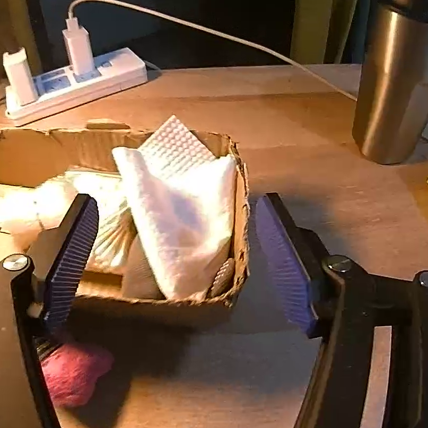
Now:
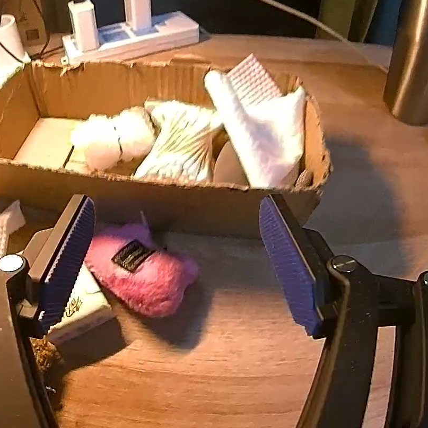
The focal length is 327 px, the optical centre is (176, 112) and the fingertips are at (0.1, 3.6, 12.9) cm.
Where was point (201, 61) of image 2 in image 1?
[118, 126]
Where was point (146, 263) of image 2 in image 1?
[51, 358]
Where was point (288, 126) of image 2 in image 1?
[214, 203]
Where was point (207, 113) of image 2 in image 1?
[122, 191]
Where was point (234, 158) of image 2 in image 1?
[142, 251]
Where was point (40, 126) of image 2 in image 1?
out of view
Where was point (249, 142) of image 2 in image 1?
[155, 235]
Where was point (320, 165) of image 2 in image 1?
[238, 264]
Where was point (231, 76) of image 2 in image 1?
[150, 143]
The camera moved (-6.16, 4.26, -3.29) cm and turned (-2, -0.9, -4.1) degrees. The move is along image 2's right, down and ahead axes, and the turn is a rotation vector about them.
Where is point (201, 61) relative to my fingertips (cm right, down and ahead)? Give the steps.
Match in image 1: (118, 126)
Lens distortion: small
With the camera's turn undone = (118, 126) rotated by (2, 0.9, 4.1) degrees = (123, 111)
Parallax in x = 123 − 201 = -78 px
Pixels from centre = 123 − 176 = -53 px
Depth = (focal length × move right − pixels from centre × move ahead) / parallax = (327 × (-6.16) − (-53) × (-3.29)) / (-78) = (-2014.32 − 174.37) / (-78) = -2188.69 / (-78) = 28.1 cm
Right of the camera = (x − centre x) × depth / focal length = (201 − 176) × 28.1 / 327 = 2.1 cm
Down from the camera = (y − centre y) × depth / focal length = (61 − 112) × 28.1 / 327 = -4.4 cm
From the fingertips = (right, down, depth) − fingertips = (2.1, -4.4, 28.1) − (0.1, 3.6, 12.9) = (2.0, -8.0, 15.2) cm
Between the fingers? no
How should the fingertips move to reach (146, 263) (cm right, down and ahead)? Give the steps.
Match in image 1: (51, 358)
Lens distortion: too large to triangulate
Depth ≈ 17.8 cm
Right of the camera ≈ -1.8 cm
Down from the camera ≈ 8.9 cm
From the fingertips = (right, down, depth) − fingertips = (-1.8, 8.9, 17.8) − (0.1, 3.6, 12.9) = (-1.9, 5.3, 4.9) cm
Between the fingers? no
